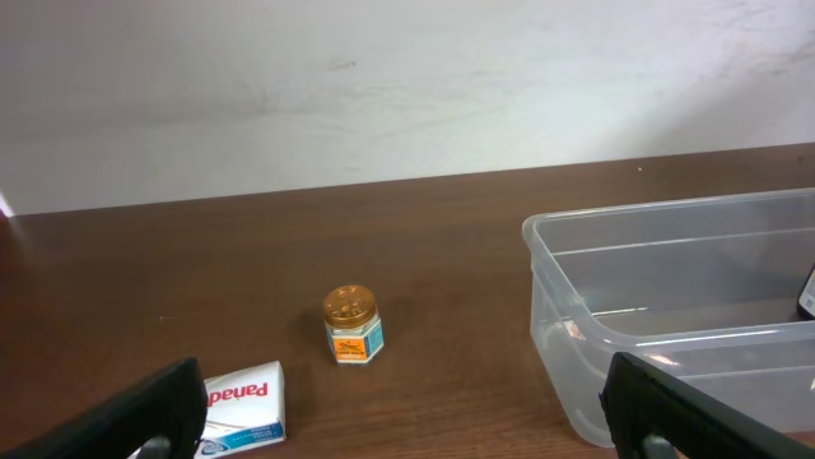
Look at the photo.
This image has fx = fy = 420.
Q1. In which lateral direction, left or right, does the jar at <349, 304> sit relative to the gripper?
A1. Confirmed: left.

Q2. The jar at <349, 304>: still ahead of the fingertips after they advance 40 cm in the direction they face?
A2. Nope.

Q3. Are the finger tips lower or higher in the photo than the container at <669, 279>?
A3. The finger tips are lower in the photo.

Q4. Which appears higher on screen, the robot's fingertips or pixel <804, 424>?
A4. The robot's fingertips are higher in the frame.

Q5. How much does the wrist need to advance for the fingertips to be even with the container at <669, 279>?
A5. 20.4 cm from the fingertips.

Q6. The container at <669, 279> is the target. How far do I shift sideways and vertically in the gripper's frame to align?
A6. It's 20.6 cm right and 10.6 cm down.

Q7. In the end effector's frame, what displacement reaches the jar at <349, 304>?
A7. It's 4.3 cm left, 10.7 cm down and 17.4 cm forward.

